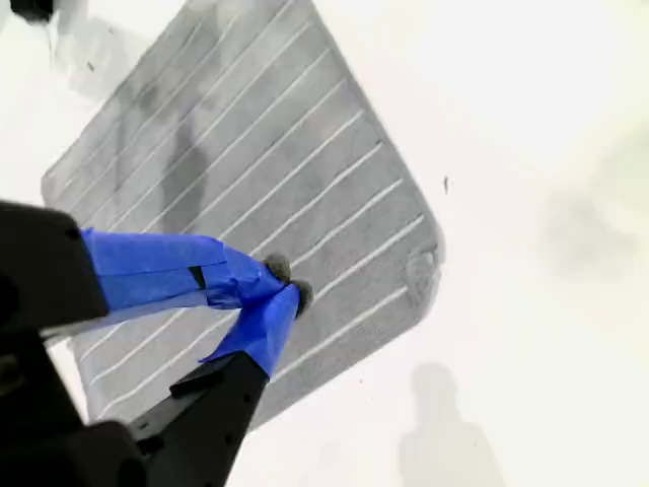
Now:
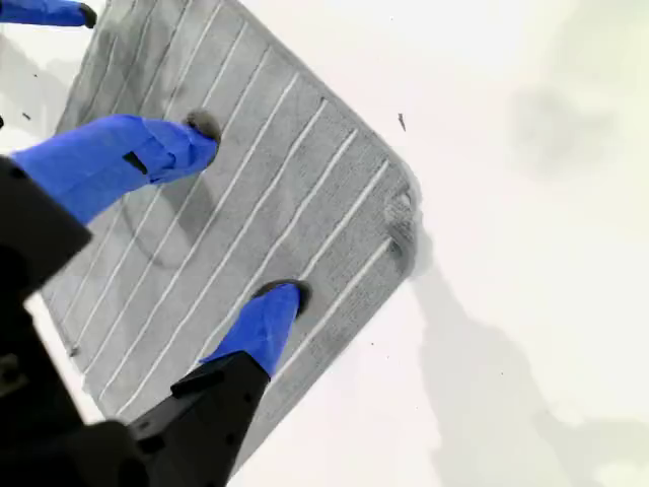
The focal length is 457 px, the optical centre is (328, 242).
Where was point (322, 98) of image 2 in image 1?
[379, 141]
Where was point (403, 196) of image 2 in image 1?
[428, 254]
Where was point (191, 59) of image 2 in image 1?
[266, 66]
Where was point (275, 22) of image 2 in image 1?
[354, 58]
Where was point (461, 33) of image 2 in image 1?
[526, 124]
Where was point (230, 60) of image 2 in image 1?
[302, 79]
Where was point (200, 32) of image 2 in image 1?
[281, 45]
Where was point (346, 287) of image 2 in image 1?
[351, 320]
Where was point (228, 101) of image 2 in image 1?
[290, 116]
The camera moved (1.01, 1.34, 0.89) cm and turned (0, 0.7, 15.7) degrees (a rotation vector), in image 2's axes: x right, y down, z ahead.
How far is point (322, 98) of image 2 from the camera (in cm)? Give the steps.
Match in image 1: (379, 141)
Lens distortion: small
With the camera's turn undone = (379, 141) rotated by (0, -0.7, -15.7) degrees = (344, 132)
Disparity in y = 132 - 98 = 34 px
Pixels from centre = 132 - 242 = -110 px
Depth = (focal length × move down - pixels from centre × move ahead) / disparity = (457 × 1.34 - (-110) × 0.89) / 34 = (612.38 - (-97.9)) / 34 = 710.28 / 34 = 20.9 cm
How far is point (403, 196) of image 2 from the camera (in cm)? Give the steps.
Match in image 1: (428, 254)
Lens distortion: small
With the camera's turn undone = (428, 254) rotated by (0, -0.7, -15.7) degrees = (422, 227)
Disparity in y = 227 - 196 = 31 px
Pixels from centre = 227 - 242 = -15 px
Depth = (focal length × move down - pixels from centre × move ahead) / disparity = (457 × 1.34 - (-15) × 0.89) / 31 = (612.38 - (-13.35)) / 31 = 625.73 / 31 = 20.2 cm
